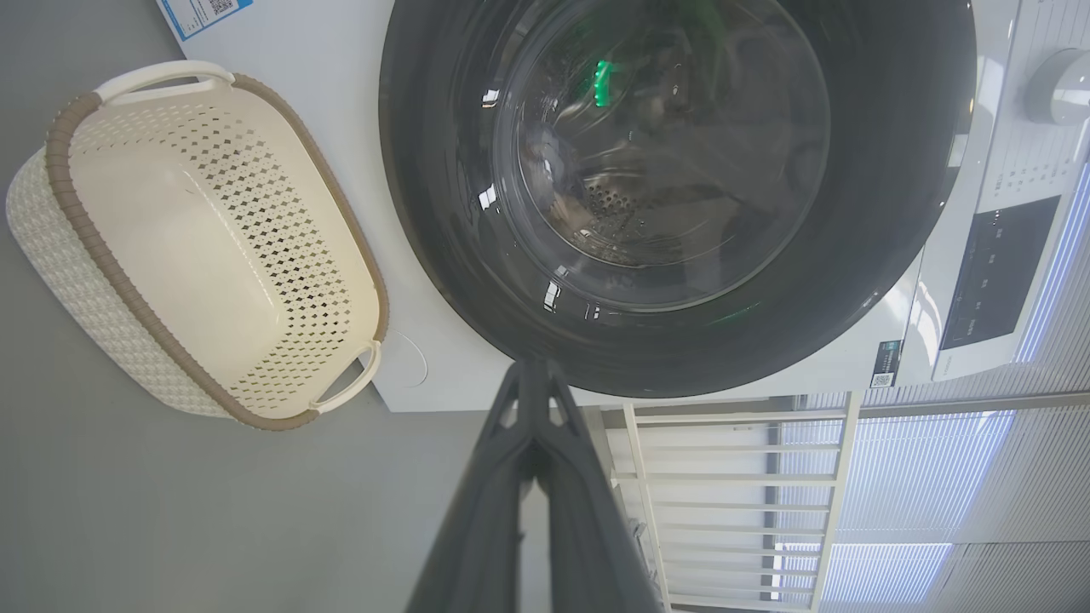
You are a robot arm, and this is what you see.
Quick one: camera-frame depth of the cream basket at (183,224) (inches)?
About 16 inches
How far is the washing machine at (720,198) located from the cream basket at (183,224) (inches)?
About 21 inches
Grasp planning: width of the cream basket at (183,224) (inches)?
About 9 inches
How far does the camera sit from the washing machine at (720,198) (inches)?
About 16 inches
